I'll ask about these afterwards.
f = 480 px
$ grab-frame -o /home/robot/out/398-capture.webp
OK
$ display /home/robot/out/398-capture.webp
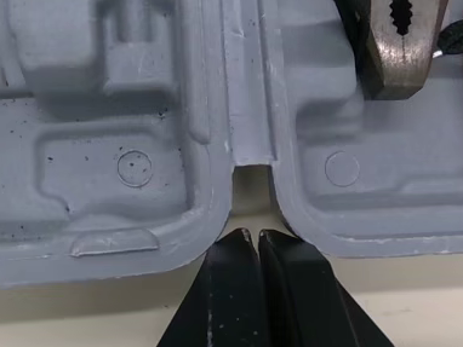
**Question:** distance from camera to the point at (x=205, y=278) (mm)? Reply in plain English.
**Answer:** From the viewpoint of this photo, the point at (x=205, y=278) is 80 millimeters away.

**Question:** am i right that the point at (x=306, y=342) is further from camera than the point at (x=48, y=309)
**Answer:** No.

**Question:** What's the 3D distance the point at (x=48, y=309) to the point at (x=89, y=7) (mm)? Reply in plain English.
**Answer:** From the point at (x=48, y=309) to the point at (x=89, y=7) it is 65 millimeters.

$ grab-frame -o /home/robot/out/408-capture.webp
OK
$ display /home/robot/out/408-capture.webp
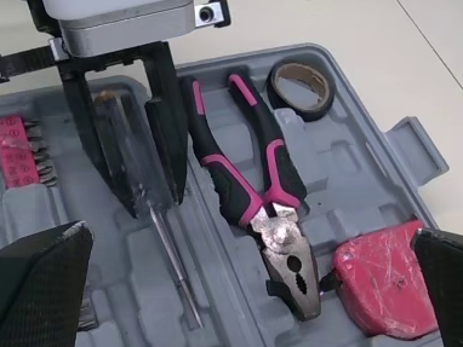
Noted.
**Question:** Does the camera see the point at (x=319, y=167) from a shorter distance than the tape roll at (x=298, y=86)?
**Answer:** Yes.

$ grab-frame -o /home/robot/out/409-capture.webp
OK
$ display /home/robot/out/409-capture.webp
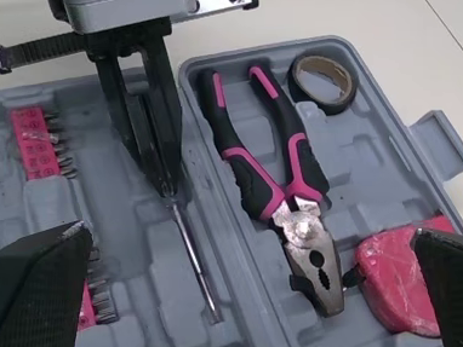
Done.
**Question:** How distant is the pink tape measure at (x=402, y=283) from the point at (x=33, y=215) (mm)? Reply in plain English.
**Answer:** A string stretched from the point at (x=33, y=215) to the pink tape measure at (x=402, y=283) would measure 181 millimeters.

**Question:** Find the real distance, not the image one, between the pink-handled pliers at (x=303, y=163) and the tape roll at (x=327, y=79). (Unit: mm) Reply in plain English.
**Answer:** The segment joining the pink-handled pliers at (x=303, y=163) and the tape roll at (x=327, y=79) has a length of 82 millimeters.

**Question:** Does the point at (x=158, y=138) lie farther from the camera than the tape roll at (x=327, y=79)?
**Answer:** No.

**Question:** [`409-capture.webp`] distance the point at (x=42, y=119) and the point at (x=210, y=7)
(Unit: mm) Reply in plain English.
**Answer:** Measured point to point, the point at (x=42, y=119) and the point at (x=210, y=7) are 108 millimeters apart.

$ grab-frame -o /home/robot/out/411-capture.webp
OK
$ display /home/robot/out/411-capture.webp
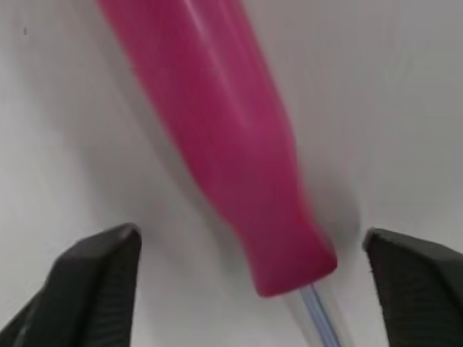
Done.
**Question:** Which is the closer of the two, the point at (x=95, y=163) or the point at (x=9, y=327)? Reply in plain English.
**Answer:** In the comparison between the point at (x=95, y=163) and the point at (x=9, y=327), the closer to the camera is the point at (x=9, y=327).

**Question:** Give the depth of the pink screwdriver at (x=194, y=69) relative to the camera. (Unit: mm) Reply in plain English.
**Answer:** The camera sees the pink screwdriver at (x=194, y=69) at a depth of 78 millimeters.

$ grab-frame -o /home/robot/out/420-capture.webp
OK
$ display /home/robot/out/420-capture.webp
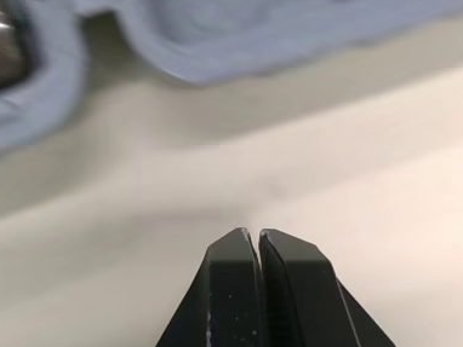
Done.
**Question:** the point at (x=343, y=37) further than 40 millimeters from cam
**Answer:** Yes.

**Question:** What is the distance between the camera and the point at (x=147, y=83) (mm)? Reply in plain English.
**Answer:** In camera coordinates, the point at (x=147, y=83) has a depth of 105 millimeters.

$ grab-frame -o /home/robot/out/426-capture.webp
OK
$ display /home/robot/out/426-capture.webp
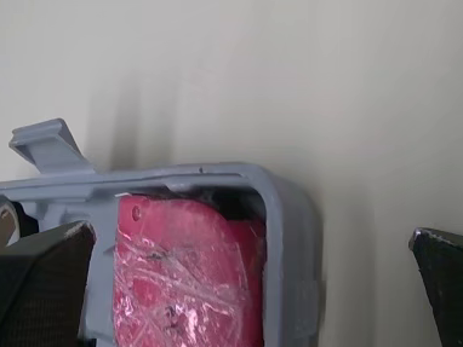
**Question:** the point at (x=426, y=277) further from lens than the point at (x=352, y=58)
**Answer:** No.

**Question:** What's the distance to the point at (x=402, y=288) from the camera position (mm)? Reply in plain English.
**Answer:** Measured from the camera, the point at (x=402, y=288) is 100 millimeters away.

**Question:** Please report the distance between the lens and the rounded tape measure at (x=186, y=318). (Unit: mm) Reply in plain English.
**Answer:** From the viewpoint of this photo, the rounded tape measure at (x=186, y=318) is 114 millimeters away.

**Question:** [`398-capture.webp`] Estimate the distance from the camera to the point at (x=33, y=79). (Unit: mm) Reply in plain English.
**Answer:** In camera coordinates, the point at (x=33, y=79) has a depth of 95 millimeters.

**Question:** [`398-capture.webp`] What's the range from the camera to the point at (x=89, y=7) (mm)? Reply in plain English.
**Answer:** The range from the camera to the point at (x=89, y=7) is 98 millimeters.

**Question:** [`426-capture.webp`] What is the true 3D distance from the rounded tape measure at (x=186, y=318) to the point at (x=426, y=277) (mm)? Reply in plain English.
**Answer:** Taking depth into account, the rounded tape measure at (x=186, y=318) and the point at (x=426, y=277) are 56 millimeters apart.

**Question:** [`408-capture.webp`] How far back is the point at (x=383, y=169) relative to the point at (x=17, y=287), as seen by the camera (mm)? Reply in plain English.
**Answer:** Measured from the camera, the point at (x=383, y=169) sits behind the point at (x=17, y=287) by 223 millimeters.

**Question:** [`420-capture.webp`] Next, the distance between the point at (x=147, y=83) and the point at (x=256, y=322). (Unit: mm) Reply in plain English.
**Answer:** The estimated distance from the point at (x=256, y=322) to the point at (x=147, y=83) is 61 millimeters.

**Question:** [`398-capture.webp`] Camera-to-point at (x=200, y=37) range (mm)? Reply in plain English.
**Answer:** From the lens, the point at (x=200, y=37) is about 95 millimeters away.

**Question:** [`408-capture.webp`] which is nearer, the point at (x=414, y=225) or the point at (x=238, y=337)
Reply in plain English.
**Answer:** For the point at (x=414, y=225) versus the point at (x=238, y=337), closer to the camera is the point at (x=238, y=337).

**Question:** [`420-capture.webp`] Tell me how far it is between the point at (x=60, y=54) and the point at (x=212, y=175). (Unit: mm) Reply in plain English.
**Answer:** Taking depth into account, the point at (x=60, y=54) and the point at (x=212, y=175) are 40 millimeters apart.

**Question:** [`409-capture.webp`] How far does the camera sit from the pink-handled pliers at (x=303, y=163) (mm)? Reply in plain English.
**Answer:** The camera is separated from the pink-handled pliers at (x=303, y=163) by 260 millimeters.

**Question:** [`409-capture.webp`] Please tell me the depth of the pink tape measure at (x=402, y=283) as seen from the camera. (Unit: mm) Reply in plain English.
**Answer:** Relative to the camera, the pink tape measure at (x=402, y=283) sits at a depth of 234 millimeters.

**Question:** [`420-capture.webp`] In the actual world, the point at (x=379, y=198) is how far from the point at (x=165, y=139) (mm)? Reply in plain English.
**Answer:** The actual distance between the point at (x=379, y=198) and the point at (x=165, y=139) is close to 52 millimeters.

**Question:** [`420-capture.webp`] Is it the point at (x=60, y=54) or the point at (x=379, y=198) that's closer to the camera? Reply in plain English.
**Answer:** Of the point at (x=60, y=54) and the point at (x=379, y=198), the one in front from the camera's view is the point at (x=60, y=54).

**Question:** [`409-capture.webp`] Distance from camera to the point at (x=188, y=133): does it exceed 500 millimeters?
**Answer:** No.

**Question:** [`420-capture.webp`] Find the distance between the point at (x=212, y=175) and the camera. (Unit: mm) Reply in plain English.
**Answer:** The point at (x=212, y=175) lies at roughly 106 millimeters from the camera.

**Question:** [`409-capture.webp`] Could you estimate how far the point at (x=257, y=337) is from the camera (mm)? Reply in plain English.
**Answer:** The point at (x=257, y=337) sits 209 millimeters from the camera.

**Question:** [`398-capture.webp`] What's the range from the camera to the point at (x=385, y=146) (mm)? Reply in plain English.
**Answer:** The range from the camera to the point at (x=385, y=146) is 109 millimeters.

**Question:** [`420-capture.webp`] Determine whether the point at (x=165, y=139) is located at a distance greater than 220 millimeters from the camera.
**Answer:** No.

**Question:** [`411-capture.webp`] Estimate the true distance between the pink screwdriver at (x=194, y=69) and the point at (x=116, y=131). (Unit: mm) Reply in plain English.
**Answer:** The Euclidean distance from the pink screwdriver at (x=194, y=69) to the point at (x=116, y=131) measures 22 millimeters.

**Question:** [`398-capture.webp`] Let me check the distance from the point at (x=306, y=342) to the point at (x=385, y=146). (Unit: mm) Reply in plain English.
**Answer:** The segment joining the point at (x=306, y=342) and the point at (x=385, y=146) has a length of 59 millimeters.

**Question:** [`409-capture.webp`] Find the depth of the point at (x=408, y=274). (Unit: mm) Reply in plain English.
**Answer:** The camera sees the point at (x=408, y=274) at a depth of 237 millimeters.

